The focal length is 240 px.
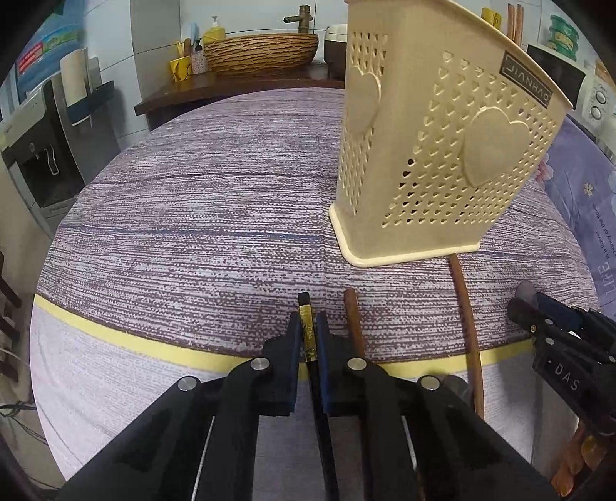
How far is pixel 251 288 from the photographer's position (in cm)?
14.1

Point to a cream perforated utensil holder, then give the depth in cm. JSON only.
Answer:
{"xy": [431, 154], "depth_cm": 8.7}

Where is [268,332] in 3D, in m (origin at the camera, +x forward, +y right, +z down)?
(0.126, -0.022, 0.041)

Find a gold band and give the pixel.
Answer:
(307, 320)

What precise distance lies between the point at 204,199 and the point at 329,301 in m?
0.14

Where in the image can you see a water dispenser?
[35, 154]

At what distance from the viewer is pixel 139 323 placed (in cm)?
12.0

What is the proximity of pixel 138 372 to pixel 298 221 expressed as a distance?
0.15 m

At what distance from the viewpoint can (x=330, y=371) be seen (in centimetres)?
7.2

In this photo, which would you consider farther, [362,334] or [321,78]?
[321,78]

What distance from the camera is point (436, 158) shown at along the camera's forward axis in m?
0.09

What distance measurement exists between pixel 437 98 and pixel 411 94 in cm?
1.1

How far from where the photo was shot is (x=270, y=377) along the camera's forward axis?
71mm

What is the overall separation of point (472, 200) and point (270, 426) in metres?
0.17

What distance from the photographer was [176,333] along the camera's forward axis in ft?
0.39

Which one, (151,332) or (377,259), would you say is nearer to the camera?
(151,332)

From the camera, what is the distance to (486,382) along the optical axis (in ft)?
0.35

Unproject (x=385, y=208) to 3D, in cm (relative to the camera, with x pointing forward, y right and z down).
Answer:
(11.5, 4.0, -2.6)

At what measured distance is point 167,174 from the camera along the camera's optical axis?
0.21 meters

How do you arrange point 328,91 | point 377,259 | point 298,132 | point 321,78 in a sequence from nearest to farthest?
point 377,259 < point 298,132 < point 328,91 < point 321,78

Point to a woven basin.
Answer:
(262, 52)
